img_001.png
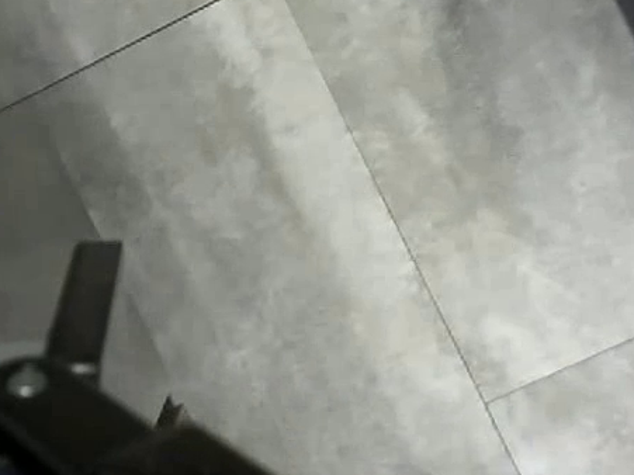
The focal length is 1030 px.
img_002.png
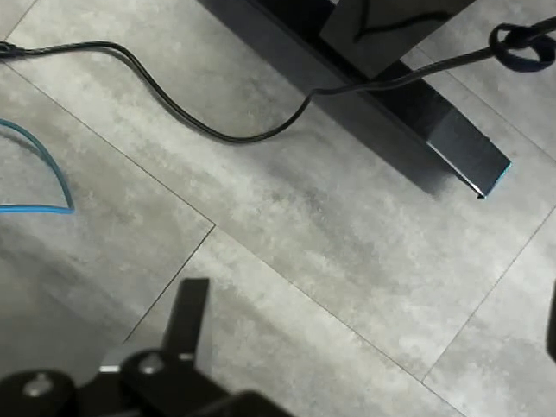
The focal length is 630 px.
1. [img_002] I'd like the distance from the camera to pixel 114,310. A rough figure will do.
108cm.
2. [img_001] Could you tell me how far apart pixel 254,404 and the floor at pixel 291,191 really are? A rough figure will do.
22cm.
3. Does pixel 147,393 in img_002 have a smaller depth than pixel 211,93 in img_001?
Yes.
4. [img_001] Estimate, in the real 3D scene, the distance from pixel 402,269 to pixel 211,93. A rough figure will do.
25cm.
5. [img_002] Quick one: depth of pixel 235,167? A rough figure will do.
110cm.
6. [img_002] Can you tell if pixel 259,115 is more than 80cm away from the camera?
Yes.
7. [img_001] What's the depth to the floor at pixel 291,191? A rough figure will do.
101cm.
